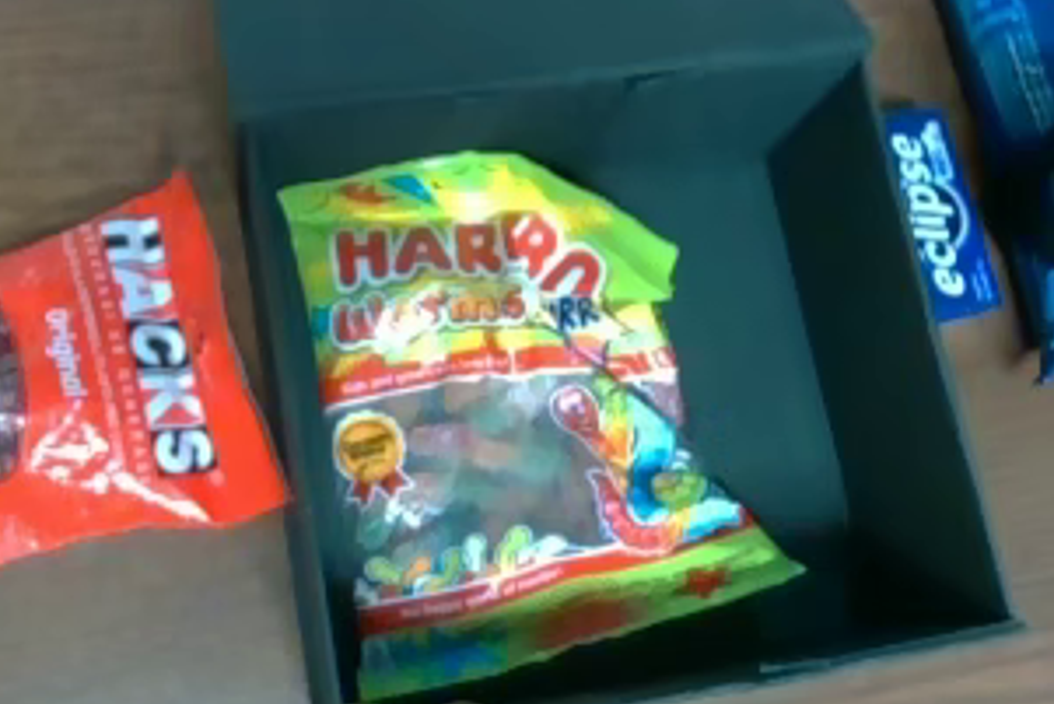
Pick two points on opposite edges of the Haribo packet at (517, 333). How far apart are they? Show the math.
True span ≈ 16.1 cm
Endpoints: (479, 151), (582, 641)
Apparent span = √((582 − 479)² + (641 − 151)²) = 501 px
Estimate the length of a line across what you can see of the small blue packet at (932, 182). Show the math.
True span ≈ 7.8 cm
Endpoints: (912, 111), (971, 316)
Apparent span = √((971 − 912)² + (316 − 111)²) = 213 px
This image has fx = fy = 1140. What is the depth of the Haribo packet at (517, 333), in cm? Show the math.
Distance from the camera = focal length × true span / apparent span = 1140 × 16.1 / 501 = 36.6 cm
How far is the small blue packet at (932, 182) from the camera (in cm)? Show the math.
Distance from the camera = focal length × true span / apparent span = 1140 × 7.8 / 213 = 41.7 cm
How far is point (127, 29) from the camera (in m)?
0.413
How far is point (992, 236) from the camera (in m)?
0.430
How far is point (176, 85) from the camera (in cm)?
41.1
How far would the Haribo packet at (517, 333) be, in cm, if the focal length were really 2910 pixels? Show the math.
Distance from the camera = focal length × true span / apparent span = 2910 × 16.1 / 501 = 93.5 cm
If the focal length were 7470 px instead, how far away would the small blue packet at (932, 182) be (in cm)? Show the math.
Distance from the camera = focal length × true span / apparent span = 7470 × 7.8 / 213 = 273.5 cm
